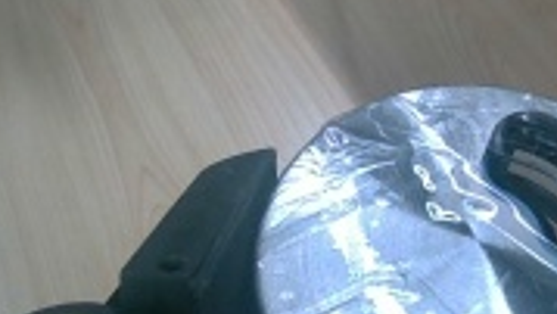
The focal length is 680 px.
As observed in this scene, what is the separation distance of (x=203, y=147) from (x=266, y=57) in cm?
9.4

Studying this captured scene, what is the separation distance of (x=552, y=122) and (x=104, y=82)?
498 millimetres

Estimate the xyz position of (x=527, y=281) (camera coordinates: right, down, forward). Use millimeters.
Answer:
(29, 15, 76)

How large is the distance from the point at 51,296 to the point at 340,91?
0.238m

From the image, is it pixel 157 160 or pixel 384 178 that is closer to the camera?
pixel 384 178

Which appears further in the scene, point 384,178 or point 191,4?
point 191,4

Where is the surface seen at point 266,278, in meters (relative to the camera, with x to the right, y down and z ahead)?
(-0.001, 0.014, 0.083)

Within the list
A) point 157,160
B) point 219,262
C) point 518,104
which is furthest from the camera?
point 157,160

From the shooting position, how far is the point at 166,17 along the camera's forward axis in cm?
59.3

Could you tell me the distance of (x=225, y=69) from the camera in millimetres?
546

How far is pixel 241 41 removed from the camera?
1.843ft

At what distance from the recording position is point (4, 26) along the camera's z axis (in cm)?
61.7

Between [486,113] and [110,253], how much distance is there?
1.308 ft

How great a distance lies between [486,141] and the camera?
0.297 ft

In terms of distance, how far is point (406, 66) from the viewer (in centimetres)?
51.6

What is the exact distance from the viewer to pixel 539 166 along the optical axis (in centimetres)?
9.4

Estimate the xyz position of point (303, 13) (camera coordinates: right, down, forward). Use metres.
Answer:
(0.022, -0.119, 0.570)

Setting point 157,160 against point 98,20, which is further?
point 98,20

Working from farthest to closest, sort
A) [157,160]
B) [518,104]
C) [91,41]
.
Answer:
[91,41] > [157,160] > [518,104]

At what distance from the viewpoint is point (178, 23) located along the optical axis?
0.587m

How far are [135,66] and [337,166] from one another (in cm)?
49.2

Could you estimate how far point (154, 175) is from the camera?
495 mm
